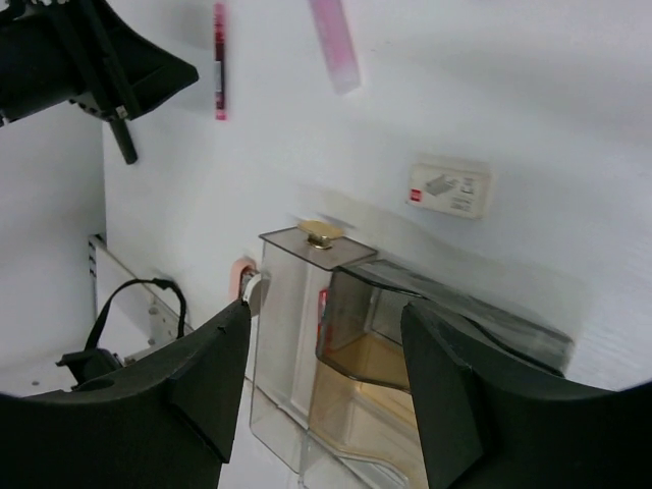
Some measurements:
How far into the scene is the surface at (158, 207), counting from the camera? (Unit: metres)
roughly 0.569 metres

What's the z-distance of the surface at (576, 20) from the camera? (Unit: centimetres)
roughly 22.4 centimetres

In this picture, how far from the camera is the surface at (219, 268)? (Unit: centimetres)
roughly 50.1 centimetres

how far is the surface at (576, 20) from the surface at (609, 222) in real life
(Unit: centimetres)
roughly 11.7 centimetres

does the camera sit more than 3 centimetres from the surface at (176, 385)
yes

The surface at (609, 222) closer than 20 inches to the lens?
yes

